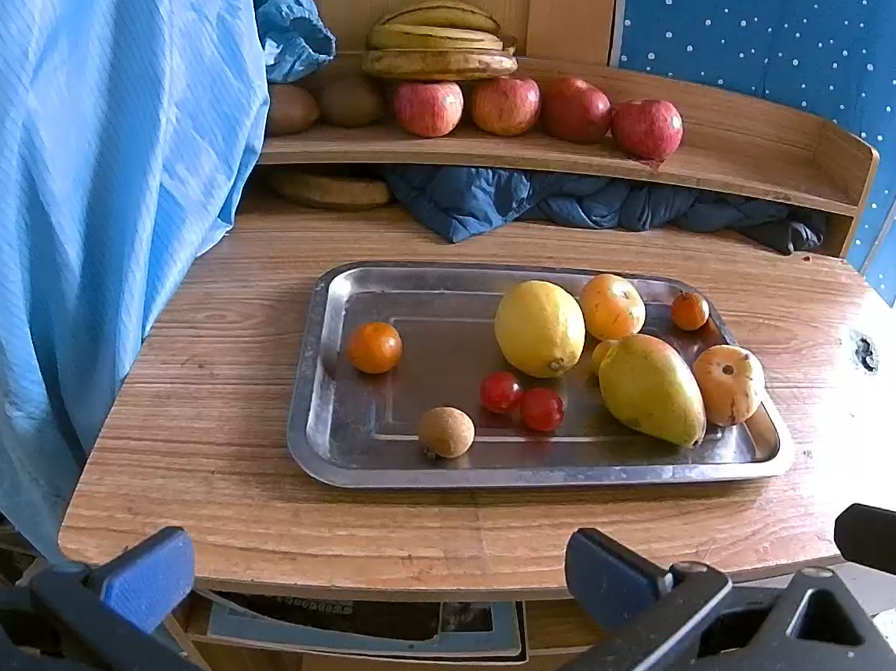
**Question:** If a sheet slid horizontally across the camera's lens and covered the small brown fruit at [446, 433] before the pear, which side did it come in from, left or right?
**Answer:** left

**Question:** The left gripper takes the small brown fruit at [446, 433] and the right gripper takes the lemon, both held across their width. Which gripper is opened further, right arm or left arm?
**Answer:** right arm

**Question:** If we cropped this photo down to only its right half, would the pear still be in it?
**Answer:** yes

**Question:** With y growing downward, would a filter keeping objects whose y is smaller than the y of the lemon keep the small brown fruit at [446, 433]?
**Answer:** no

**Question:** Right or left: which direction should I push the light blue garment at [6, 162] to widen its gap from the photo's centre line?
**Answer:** left

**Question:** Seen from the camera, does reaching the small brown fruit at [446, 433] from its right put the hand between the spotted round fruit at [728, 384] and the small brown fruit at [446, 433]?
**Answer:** yes

